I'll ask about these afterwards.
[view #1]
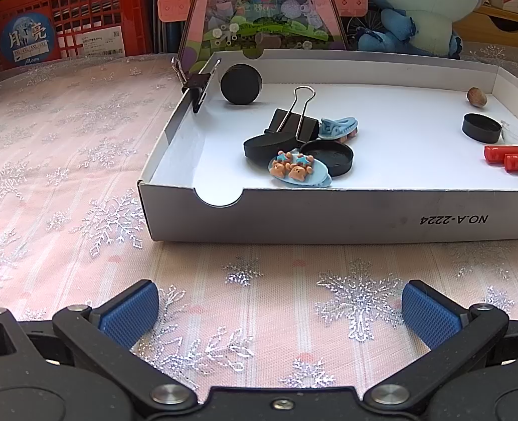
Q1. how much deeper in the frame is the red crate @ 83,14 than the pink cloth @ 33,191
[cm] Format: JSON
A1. {"result_cm": 18.3}

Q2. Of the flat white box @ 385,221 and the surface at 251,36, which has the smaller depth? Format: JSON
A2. {"result": "flat white box @ 385,221"}

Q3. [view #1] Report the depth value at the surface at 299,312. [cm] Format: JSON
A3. {"result_cm": 15.1}

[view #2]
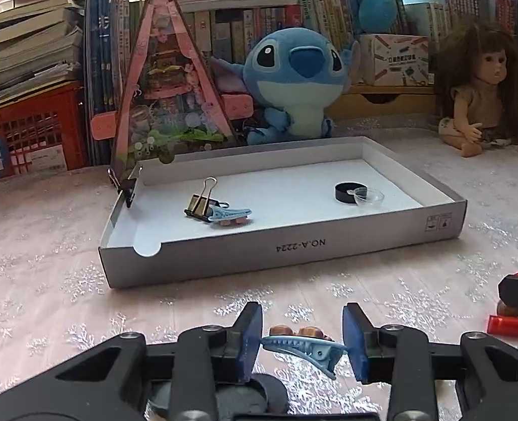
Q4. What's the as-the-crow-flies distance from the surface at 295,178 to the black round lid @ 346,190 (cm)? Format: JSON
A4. {"result_cm": 7.3}

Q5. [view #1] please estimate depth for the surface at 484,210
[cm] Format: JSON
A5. {"result_cm": 15.8}

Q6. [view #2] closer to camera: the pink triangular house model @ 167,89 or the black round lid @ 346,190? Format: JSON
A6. {"result": "black round lid"}

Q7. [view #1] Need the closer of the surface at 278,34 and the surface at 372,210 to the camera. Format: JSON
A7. {"result": "surface at 372,210"}

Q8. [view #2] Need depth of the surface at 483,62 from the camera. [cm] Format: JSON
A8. {"result_cm": 51.1}

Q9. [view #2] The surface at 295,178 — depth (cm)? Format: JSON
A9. {"result_cm": 44.8}

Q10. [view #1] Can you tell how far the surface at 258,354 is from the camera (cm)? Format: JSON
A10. {"result_cm": 13.7}

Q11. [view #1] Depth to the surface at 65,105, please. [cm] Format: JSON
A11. {"result_cm": 33.1}

